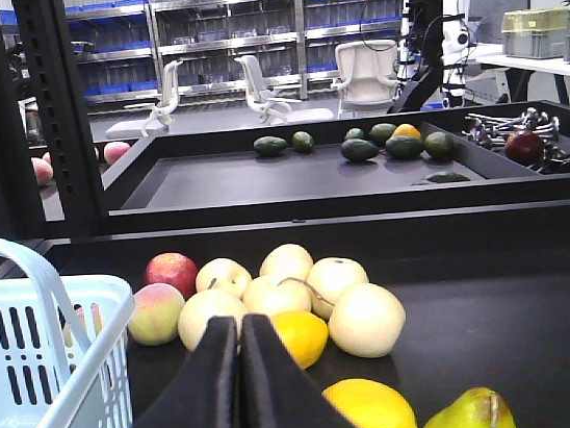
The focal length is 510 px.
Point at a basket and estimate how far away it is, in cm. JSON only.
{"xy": [16, 399], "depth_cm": 53.2}
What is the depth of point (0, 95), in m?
0.832
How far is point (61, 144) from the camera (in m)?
0.802
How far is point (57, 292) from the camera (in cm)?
34.0
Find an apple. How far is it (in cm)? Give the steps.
Location: (208, 303)
Edge pixels: (178, 327), (242, 303)
Size in pixels = sqrt((242 - 178)^2 + (327 - 303)^2) = 68 px
Actual size: about 7.9 cm
Distance from the camera = focal length * actual size / size in pixels = 510 * 7.9 / 68 = 59.2 cm
